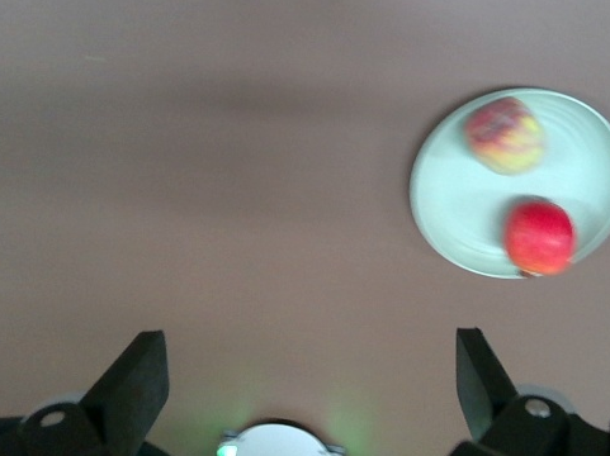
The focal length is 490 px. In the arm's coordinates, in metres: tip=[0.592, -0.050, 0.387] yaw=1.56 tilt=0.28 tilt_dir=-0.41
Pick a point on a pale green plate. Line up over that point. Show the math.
Pale green plate: at (460, 200)
Where the gripper would land: (370, 82)
Gap right in the image ≈ 0.104 m
Gap up in the image ≈ -0.135 m
Image right, in the arm's axes = (cos(yaw), sin(yaw)) = (cos(1.56), sin(1.56)) = (0.011, 1.000)
Image up, in the arm's axes = (-sin(yaw), cos(yaw)) = (-1.000, 0.011)
Move = gap right × image right + gap up × image up = 0.104 × (0.011, 1.000) + (-0.135) × (-1.000, 0.011) = (0.136, 0.103) m
Target = tip + move = (0.592, -0.050) + (0.136, 0.103) = (0.728, 0.053) m
Length of the move = √(0.136² + 0.103²) = 0.171 m
Lined up before the move (within 0.02 m)? 0.171 ≥ 0.02, so no
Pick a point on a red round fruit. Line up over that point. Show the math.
Red round fruit: at (539, 233)
Where the gripper would land: (370, 82)
Gap right in the image ≈ 0.177 m
Gap up in the image ≈ -0.139 m
Image right, in the arm's axes = (cos(yaw), sin(yaw)) = (cos(1.56), sin(1.56)) = (0.011, 1.000)
Image up, in the arm's axes = (-sin(yaw), cos(yaw)) = (-1.000, 0.011)
Move = gap right × image right + gap up × image up = 0.177 × (0.011, 1.000) + (-0.139) × (-1.000, 0.011) = (0.141, 0.175) m
Target = tip + move = (0.592, -0.050) + (0.141, 0.175) = (0.733, 0.125) m
Length of the move = √(0.141² + 0.175²) = 0.225 m
Lined up before the move (within 0.02 m)? 0.225 ≥ 0.02, so no
